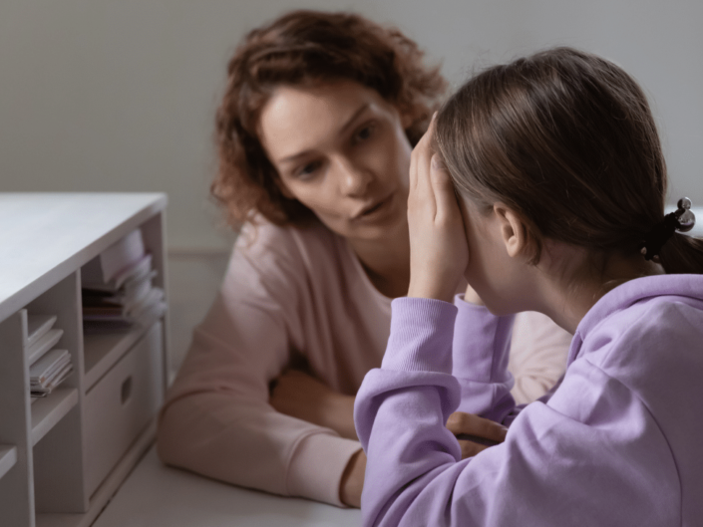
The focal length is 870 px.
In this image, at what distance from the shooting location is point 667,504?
67 centimetres

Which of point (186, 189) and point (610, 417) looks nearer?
point (610, 417)

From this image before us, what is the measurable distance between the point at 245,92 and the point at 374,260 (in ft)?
1.13

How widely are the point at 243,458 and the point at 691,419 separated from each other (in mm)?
662

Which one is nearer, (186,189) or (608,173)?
(608,173)

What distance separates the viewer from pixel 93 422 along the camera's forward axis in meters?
1.14

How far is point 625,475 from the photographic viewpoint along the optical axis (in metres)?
0.67

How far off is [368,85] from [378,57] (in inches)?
2.5

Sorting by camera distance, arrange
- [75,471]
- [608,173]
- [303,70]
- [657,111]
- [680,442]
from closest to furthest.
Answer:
1. [680,442]
2. [608,173]
3. [75,471]
4. [303,70]
5. [657,111]

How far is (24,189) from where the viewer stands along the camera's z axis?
6.38ft

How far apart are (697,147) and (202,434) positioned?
1.20 meters

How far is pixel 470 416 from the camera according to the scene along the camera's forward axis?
0.98 meters

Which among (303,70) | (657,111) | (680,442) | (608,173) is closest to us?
(680,442)

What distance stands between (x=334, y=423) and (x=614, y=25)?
1035 millimetres

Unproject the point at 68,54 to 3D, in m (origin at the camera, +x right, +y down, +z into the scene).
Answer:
(-0.59, -0.44, 1.87)

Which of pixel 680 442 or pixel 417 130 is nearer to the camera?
pixel 680 442

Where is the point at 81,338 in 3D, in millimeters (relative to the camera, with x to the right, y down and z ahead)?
(-318, 88, 1056)

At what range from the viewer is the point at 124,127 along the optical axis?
1.89 m

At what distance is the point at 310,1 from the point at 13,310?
45.3 inches

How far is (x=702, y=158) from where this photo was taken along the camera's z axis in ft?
5.94

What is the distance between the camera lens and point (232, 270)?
1445 millimetres

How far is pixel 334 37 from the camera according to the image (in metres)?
1.37

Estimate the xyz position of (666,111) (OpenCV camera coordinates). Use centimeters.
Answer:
(66, -32, 179)
